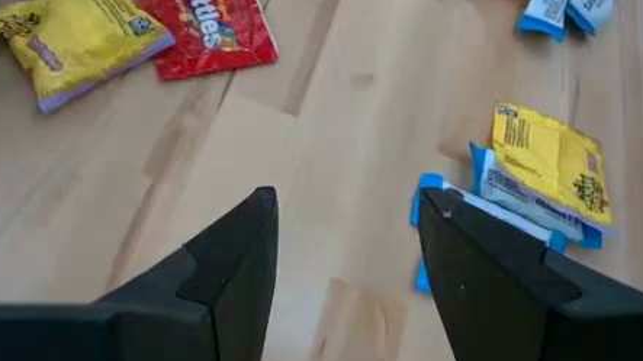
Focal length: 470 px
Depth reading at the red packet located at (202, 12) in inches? I'd estimate 11.2 inches.
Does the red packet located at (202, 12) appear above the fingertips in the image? Yes.
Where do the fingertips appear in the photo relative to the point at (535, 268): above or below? In the photo, the fingertips are above the point at (535, 268).
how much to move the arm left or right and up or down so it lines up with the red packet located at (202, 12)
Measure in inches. Translate 2.9 inches left and 0.9 inches up.
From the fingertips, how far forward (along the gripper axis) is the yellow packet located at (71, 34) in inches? 5.9 inches forward.
